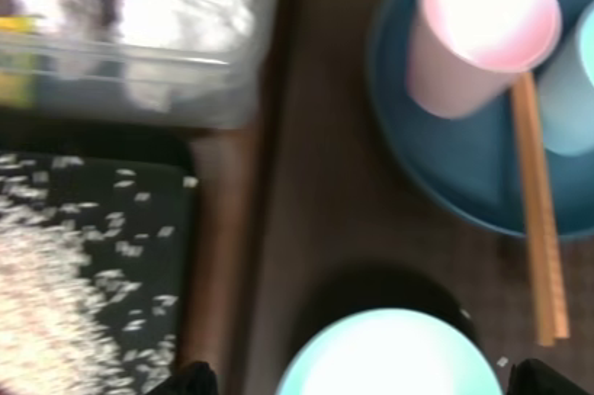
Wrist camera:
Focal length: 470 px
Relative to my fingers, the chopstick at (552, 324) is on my right.
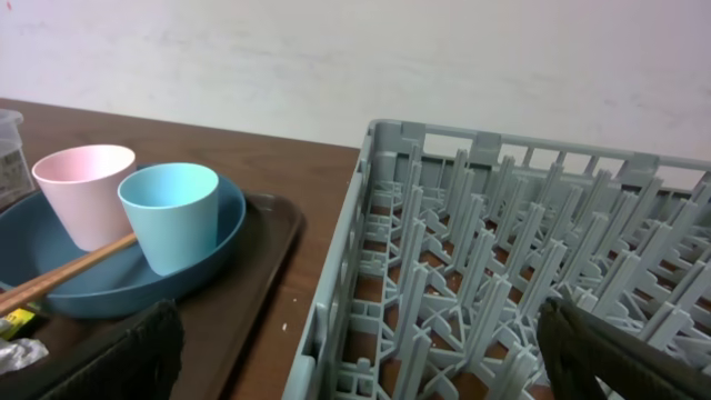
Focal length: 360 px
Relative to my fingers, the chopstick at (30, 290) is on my left.
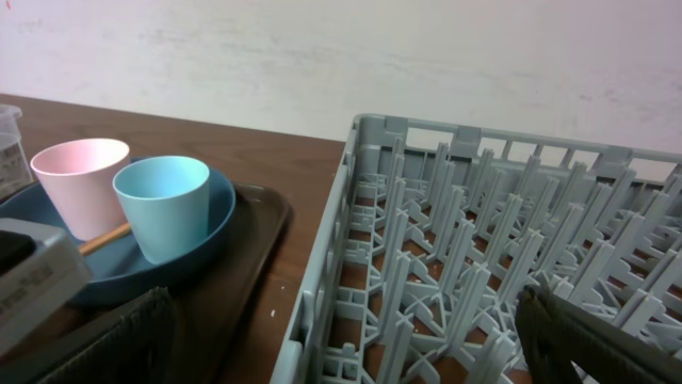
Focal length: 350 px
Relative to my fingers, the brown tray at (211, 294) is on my left.
